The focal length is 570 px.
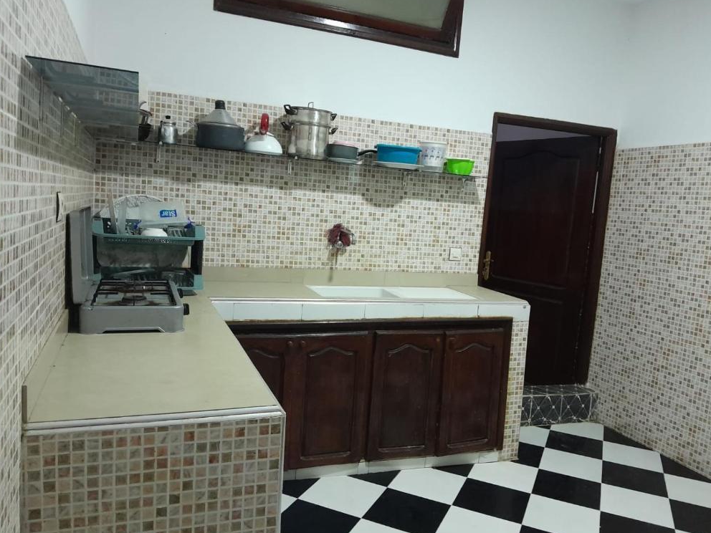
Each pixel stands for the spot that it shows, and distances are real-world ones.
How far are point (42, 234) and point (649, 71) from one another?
362 cm

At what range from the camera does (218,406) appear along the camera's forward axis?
1190 mm

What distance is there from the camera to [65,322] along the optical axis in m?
1.79

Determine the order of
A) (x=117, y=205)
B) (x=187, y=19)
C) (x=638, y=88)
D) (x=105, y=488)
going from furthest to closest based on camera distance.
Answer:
(x=638, y=88), (x=187, y=19), (x=117, y=205), (x=105, y=488)

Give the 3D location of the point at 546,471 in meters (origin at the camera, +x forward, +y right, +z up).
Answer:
(3.04, 1.02, -1.10)

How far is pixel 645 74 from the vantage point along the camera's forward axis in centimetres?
361

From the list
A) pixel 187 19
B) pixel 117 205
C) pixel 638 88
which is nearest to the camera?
pixel 117 205

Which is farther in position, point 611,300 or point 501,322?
point 611,300

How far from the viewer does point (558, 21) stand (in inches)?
140

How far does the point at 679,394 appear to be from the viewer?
326 centimetres

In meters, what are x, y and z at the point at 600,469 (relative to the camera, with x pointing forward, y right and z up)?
(3.10, 1.34, -1.11)

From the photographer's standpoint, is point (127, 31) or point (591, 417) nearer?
point (127, 31)

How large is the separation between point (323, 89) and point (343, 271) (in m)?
1.02

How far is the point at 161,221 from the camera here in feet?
7.97

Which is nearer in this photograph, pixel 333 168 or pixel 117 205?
pixel 117 205

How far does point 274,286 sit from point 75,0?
5.02 ft

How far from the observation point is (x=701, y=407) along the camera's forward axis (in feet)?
10.2

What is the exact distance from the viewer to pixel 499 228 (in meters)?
4.15

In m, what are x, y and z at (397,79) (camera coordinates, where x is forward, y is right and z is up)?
(3.27, 0.24, 1.07)

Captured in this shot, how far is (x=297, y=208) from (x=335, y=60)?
33.0 inches

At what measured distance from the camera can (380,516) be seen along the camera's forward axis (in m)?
2.48

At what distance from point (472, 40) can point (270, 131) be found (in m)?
1.35

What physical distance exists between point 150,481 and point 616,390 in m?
3.34
